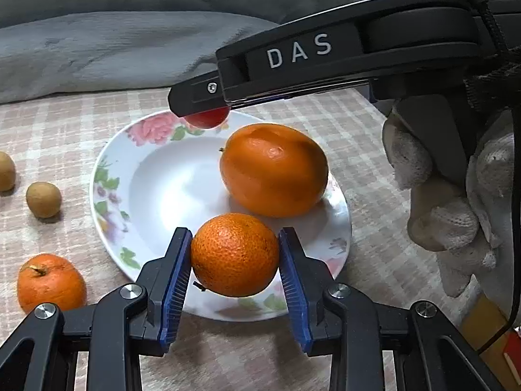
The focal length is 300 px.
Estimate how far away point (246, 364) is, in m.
0.136
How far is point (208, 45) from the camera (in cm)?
32.8
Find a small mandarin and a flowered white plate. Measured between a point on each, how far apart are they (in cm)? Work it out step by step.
Small mandarin: pixel (235, 255), depth ≈ 10.5 cm
Flowered white plate: pixel (164, 177), depth ≈ 21.5 cm
Difference in the image plane ≈ 5.7 cm
Depth difference = 21.5 - 10.5 = 11.0 cm
Total distance = sqrt(difference in the image plane^2 + depth difference^2) = sqrt(5.7^2 + 11.0^2) = 12.4 cm
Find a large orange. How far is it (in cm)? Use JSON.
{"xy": [273, 168], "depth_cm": 17.7}
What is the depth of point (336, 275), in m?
0.157
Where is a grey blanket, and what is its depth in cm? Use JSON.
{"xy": [88, 0], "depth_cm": 26.0}
